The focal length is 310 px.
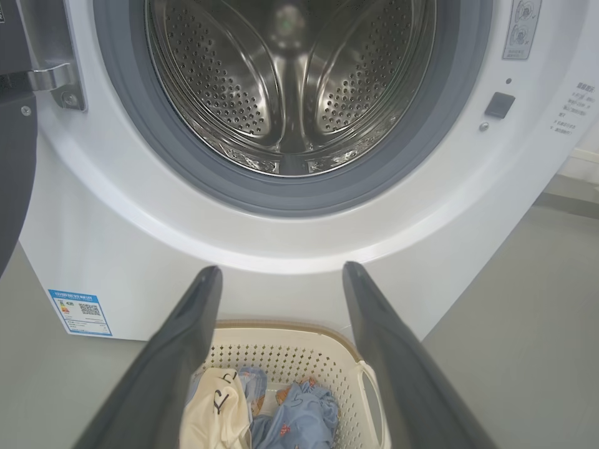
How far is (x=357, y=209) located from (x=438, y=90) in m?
0.14

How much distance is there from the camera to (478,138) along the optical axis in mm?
297

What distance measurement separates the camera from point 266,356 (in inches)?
17.75

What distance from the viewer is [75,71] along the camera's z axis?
0.756 ft

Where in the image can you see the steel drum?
(291, 94)

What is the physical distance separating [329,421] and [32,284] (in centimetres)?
53.0

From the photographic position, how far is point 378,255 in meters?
0.38

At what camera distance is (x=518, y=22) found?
236mm

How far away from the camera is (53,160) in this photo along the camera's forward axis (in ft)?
0.89

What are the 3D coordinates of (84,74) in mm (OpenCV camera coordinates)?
(-171, -119, 236)

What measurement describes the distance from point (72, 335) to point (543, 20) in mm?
679

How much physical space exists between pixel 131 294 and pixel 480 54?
45.3cm

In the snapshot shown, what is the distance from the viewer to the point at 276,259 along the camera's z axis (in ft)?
1.26

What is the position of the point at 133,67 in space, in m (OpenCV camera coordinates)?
(-0.131, -0.124, 0.236)

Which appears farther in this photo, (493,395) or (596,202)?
(596,202)

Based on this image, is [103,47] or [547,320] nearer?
[103,47]

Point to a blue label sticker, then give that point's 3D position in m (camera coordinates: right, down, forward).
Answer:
(78, 312), at (-0.304, 0.122, 0.418)

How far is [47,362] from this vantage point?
0.43 m

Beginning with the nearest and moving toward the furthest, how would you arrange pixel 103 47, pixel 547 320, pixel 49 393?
1. pixel 103 47
2. pixel 49 393
3. pixel 547 320
